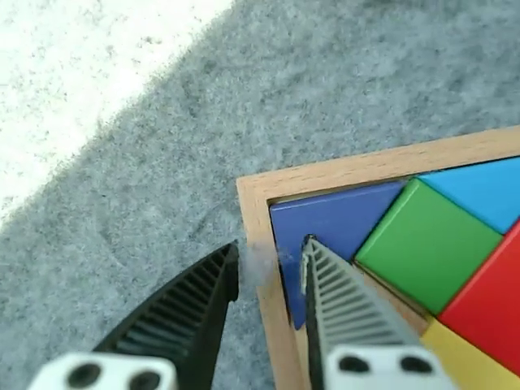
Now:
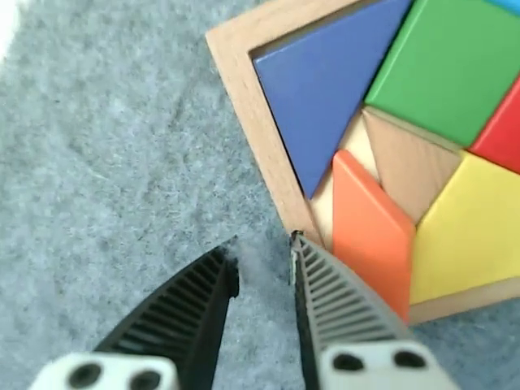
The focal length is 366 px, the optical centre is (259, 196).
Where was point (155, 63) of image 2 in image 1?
[191, 187]
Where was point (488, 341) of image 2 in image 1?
out of view
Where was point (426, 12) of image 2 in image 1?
[411, 205]
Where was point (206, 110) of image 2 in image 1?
[223, 232]
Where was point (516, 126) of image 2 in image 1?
[475, 308]
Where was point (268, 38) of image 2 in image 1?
[285, 193]
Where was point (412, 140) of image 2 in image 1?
[388, 299]
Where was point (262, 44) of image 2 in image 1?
[279, 196]
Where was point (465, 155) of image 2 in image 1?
[433, 320]
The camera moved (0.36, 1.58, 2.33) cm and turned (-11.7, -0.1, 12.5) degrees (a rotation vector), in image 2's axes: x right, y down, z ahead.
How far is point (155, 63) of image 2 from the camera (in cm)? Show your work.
In image 1: (191, 187)
Lens distortion: small
Without the rotation = (191, 187) rotated by (11.7, 0.1, -12.5) degrees = (182, 127)
Disparity in y = 127 - 63 = 64 px
Pixels from centre = 127 - 196 = -69 px
Depth = (focal length × move down - pixels from centre × move ahead) / disparity = (366 × 1.58 - (-69) × 2.33) / 64 = (578.28 - (-160.77)) / 64 = 739.05 / 64 = 11.5 cm
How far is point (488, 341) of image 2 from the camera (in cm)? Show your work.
In image 1: out of view, so can't triangulate
Depth ≈ 14.6 cm
